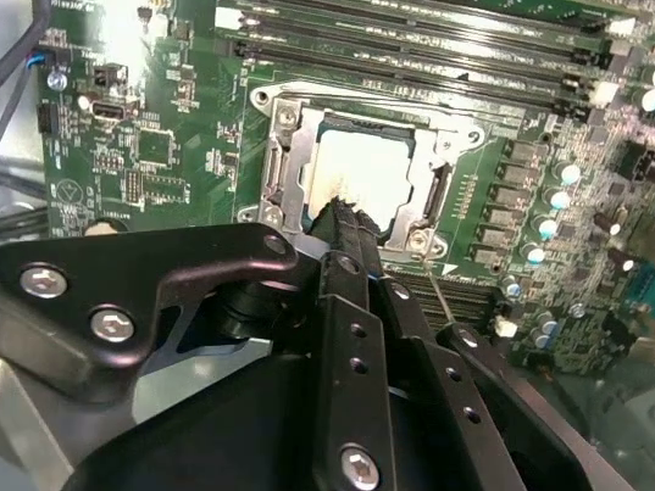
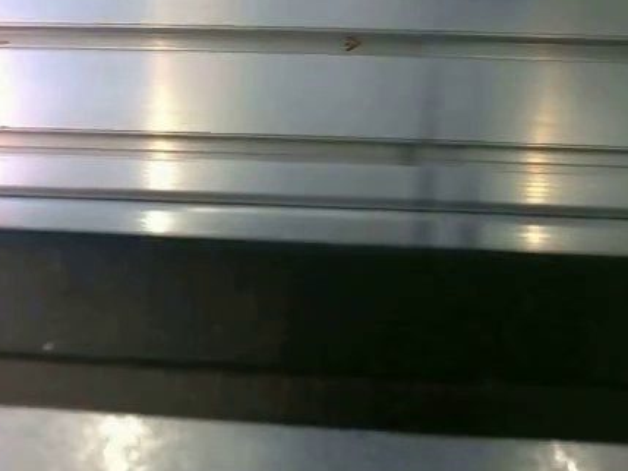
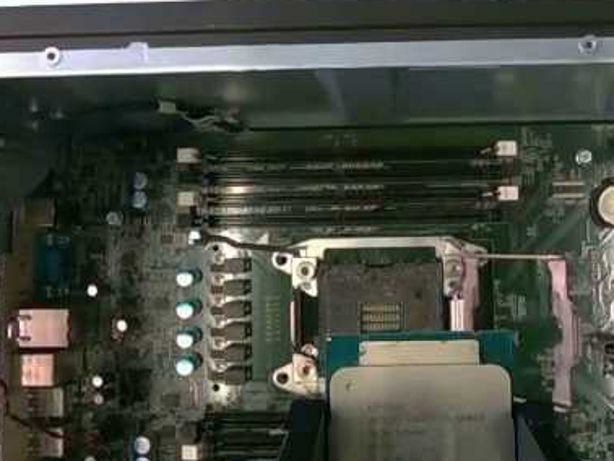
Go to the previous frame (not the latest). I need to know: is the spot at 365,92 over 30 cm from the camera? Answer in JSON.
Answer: {"result": false}
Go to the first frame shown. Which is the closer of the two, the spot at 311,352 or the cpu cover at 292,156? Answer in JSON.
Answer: {"result": "spot at 311,352"}
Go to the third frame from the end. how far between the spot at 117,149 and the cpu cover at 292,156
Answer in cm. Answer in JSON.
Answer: {"result_cm": 8.0}
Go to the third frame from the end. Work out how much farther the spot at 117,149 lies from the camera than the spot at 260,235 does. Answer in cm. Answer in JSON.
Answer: {"result_cm": 10.6}
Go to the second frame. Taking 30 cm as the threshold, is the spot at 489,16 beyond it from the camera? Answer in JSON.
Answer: {"result": false}
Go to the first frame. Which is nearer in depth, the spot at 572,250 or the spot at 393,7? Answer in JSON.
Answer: {"result": "spot at 393,7"}
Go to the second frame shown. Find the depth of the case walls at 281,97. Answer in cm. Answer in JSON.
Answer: {"result_cm": 21.3}
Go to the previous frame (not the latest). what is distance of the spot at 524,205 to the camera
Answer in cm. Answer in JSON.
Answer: {"result_cm": 21.3}
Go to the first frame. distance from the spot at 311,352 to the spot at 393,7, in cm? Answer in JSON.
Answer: {"result_cm": 15.5}
